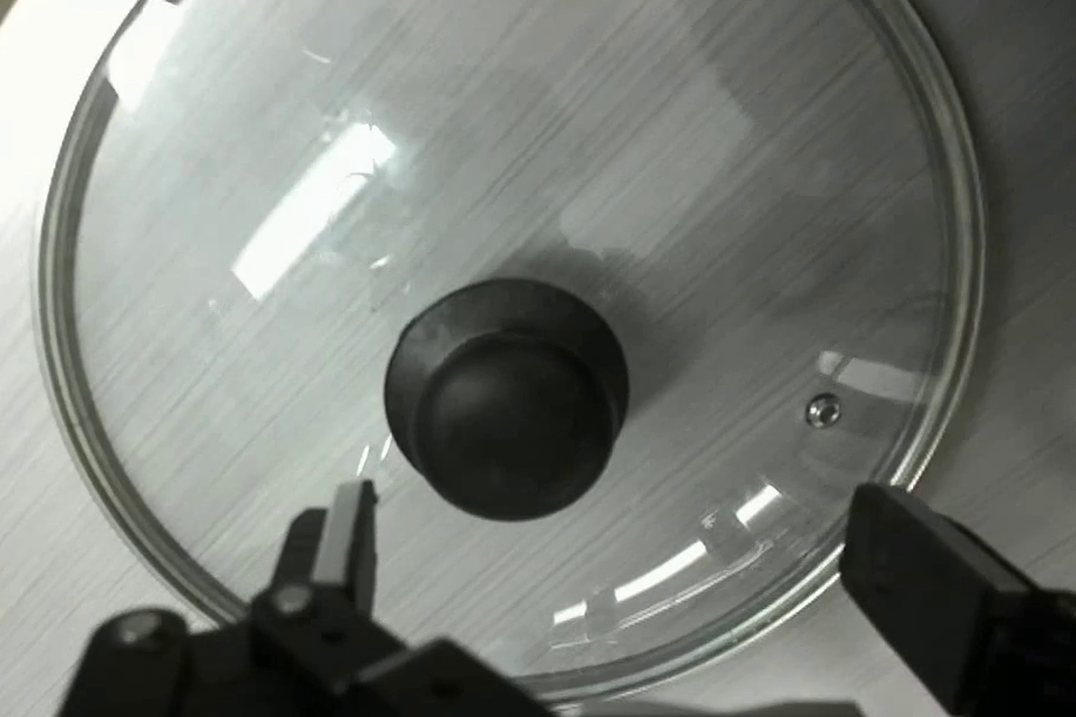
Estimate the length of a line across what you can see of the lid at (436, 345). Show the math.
Actual size ≈ 25.4 cm
Endpoints: (42, 345), (969, 345)
Size in pixels = 969 − 42 = 927 px
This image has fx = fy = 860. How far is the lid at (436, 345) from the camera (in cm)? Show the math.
Depth = focal length × actual size ÷ size in pixels = 860 × 25.4 ÷ 927 = 23.6 cm
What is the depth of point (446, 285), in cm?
23.3
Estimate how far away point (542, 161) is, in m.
0.218
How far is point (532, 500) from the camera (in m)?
0.205
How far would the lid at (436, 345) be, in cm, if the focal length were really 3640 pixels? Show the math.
Depth = focal length × actual size ÷ size in pixels = 3640 × 25.4 ÷ 927 = 99.7 cm
